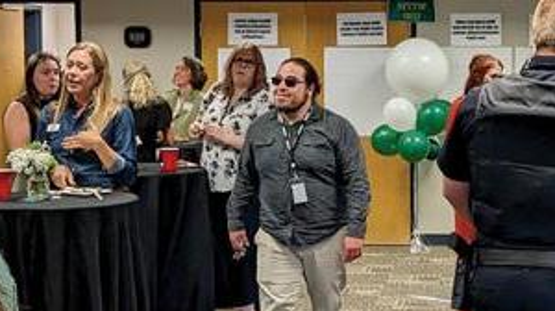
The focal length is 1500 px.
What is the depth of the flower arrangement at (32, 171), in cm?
513.7
